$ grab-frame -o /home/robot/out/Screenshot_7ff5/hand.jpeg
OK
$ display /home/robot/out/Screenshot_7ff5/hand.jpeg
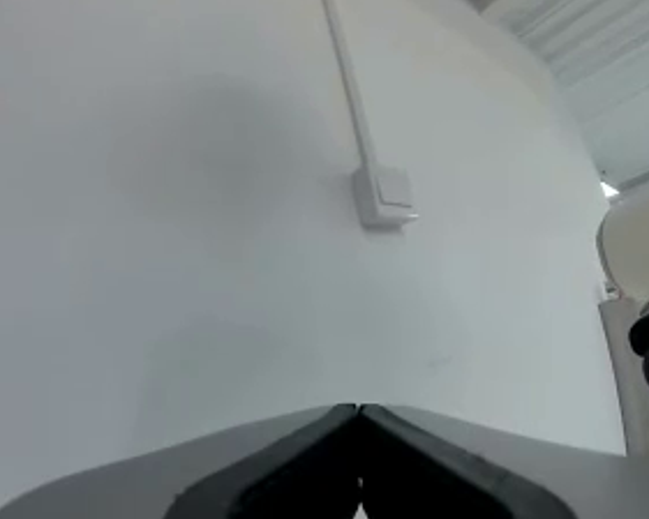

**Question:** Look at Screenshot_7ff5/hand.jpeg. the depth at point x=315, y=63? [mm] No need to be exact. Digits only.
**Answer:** 543

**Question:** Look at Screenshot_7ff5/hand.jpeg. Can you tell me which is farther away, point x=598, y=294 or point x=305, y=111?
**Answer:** point x=598, y=294

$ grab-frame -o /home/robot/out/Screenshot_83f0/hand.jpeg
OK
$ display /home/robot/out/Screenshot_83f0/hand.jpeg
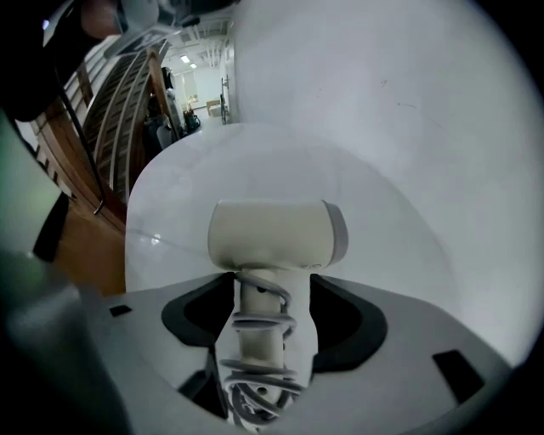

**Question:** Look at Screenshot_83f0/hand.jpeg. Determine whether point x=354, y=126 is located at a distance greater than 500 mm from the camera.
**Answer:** No.

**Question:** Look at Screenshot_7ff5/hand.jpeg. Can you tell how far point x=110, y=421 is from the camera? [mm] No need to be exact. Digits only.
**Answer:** 272

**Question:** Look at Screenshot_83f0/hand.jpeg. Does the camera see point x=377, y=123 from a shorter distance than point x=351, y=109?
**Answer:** Yes.

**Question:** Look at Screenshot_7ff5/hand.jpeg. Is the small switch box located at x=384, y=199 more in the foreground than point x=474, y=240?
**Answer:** Yes.

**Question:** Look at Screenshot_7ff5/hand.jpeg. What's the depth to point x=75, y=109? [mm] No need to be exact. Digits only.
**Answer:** 321

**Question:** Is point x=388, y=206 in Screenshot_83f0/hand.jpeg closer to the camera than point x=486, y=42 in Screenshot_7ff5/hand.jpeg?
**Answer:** Yes.

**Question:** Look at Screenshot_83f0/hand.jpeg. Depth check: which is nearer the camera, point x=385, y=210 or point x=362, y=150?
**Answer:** point x=385, y=210

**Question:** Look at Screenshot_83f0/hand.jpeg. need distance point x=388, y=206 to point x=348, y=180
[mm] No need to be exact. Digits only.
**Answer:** 111

